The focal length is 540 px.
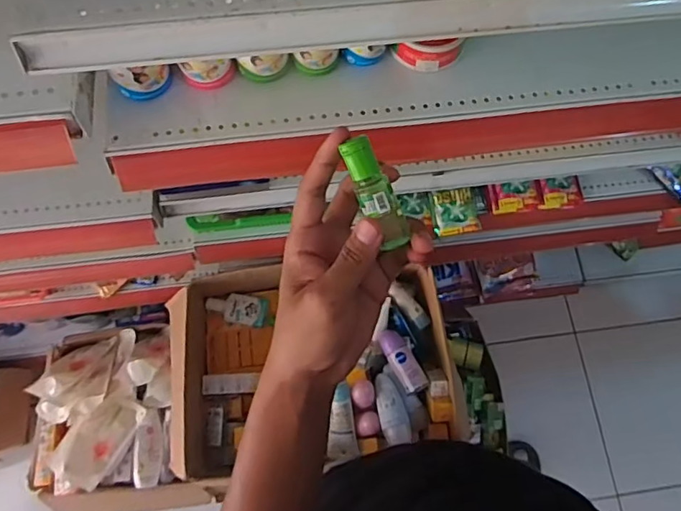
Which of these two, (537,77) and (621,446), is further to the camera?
(621,446)

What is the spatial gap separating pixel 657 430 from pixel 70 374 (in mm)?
1431

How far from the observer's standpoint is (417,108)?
51.7cm

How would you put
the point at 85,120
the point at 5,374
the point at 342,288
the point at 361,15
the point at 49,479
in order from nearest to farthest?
1. the point at 342,288
2. the point at 361,15
3. the point at 85,120
4. the point at 49,479
5. the point at 5,374

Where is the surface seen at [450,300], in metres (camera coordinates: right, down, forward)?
(0.283, 0.110, 1.389)

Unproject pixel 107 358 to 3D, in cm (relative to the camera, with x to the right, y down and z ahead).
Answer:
(-47.8, 20.5, 114.1)

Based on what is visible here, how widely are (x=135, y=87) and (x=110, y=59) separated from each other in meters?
0.114

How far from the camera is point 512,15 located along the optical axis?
1.267 feet

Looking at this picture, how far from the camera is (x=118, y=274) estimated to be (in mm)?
1100

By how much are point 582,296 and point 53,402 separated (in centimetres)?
131.0

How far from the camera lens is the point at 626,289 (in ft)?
4.939

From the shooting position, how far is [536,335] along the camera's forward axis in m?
1.544

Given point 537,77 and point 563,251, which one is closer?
point 537,77

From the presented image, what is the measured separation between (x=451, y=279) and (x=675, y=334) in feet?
2.192

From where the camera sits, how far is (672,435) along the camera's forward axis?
1.447 m

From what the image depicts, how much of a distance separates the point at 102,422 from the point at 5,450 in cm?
47.0

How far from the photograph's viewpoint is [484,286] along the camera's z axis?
54.25 inches

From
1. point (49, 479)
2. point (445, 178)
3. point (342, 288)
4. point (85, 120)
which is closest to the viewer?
point (342, 288)

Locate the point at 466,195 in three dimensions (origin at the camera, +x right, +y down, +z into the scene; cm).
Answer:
(20.1, -9.7, 84.0)

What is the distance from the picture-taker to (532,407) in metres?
1.545

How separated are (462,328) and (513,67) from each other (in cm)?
87.8

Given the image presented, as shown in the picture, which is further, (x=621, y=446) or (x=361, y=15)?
(x=621, y=446)

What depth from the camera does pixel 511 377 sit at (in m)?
1.570
